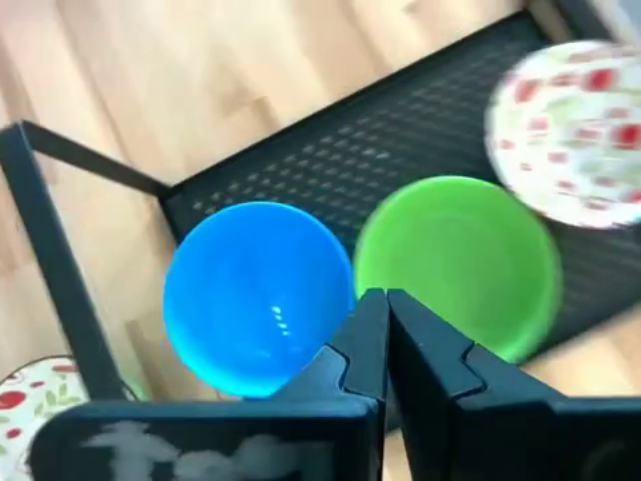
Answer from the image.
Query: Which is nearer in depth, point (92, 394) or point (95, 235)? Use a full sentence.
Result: Comparing how far point (92, 394) and point (95, 235) are from the camera, the nearer is point (92, 394).
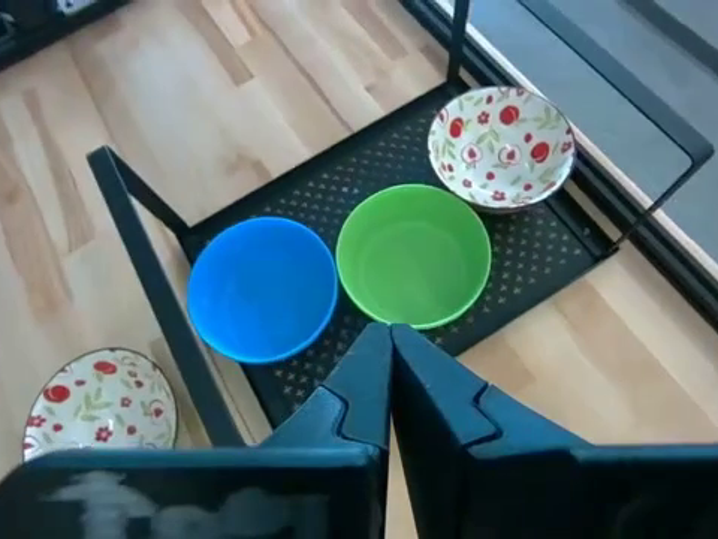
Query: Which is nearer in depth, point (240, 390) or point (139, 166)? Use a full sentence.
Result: Comparing how far point (240, 390) and point (139, 166) are from the camera, the nearer is point (240, 390).
